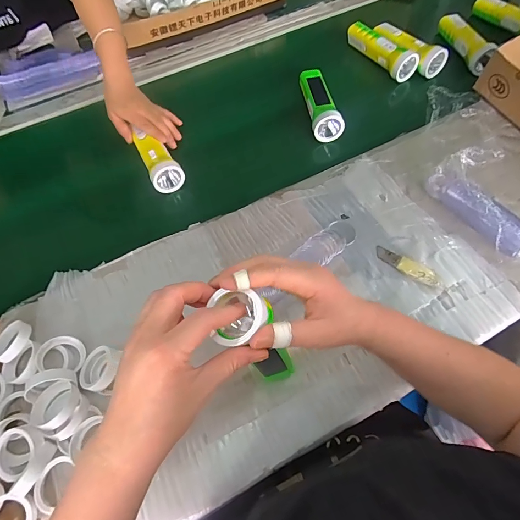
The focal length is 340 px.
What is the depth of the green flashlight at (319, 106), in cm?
63.2
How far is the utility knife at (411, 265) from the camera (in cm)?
49.3
